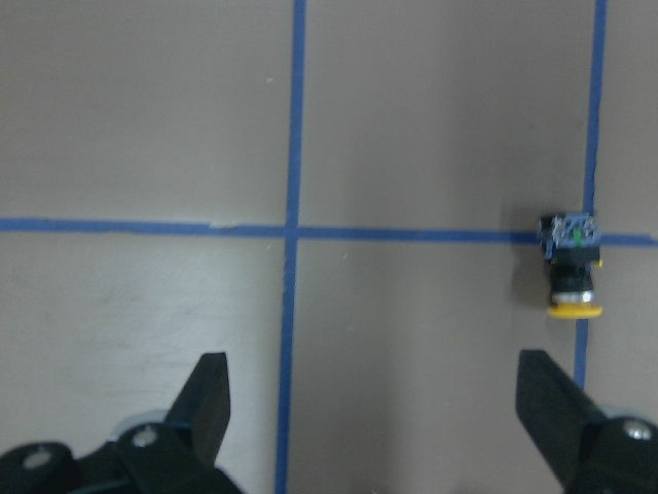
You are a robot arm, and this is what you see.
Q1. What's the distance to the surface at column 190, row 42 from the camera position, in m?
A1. 0.368 m.

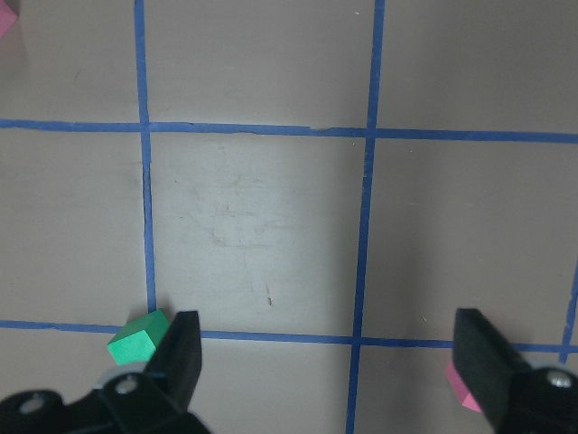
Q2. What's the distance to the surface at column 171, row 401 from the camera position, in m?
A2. 0.090 m.

